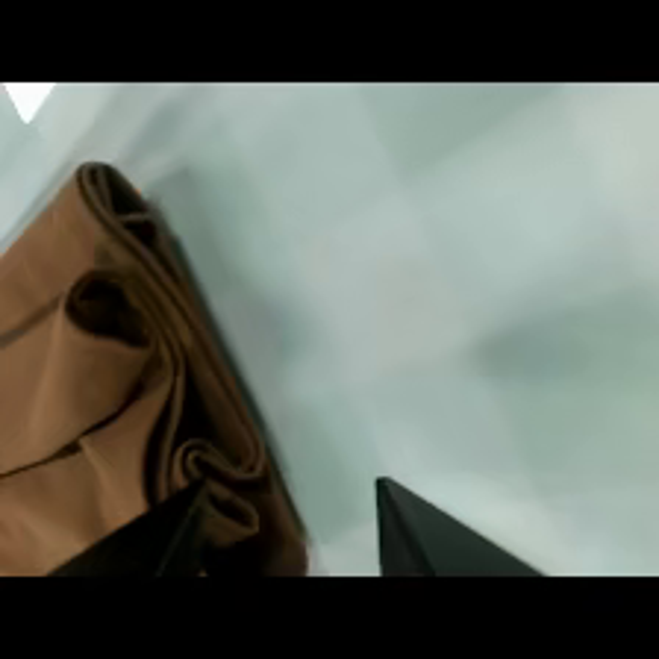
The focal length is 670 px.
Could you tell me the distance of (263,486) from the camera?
217 millimetres

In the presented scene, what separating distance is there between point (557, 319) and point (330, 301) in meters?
0.062

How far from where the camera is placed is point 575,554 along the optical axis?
16.4cm

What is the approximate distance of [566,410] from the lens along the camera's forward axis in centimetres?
15.3

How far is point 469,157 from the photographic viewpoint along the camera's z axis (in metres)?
0.147

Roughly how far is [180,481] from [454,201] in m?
0.111

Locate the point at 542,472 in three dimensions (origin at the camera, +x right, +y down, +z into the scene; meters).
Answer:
(0.061, 0.025, 0.162)

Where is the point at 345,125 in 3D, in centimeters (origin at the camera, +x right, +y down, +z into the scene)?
(1.4, -5.8, 16.3)

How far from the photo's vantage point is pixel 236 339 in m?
0.216

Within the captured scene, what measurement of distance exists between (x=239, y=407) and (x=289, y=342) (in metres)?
0.028

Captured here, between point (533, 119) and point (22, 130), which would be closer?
point (533, 119)

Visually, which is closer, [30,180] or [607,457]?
[607,457]

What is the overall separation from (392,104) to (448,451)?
0.087m

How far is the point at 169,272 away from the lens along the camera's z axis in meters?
0.211

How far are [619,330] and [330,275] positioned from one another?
0.241 ft

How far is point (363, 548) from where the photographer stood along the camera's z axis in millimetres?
214

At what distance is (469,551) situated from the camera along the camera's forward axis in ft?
0.465

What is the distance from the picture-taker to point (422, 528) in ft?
0.514

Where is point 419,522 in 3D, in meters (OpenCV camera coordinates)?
(0.032, 0.037, 0.160)

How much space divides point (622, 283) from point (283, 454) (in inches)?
4.67
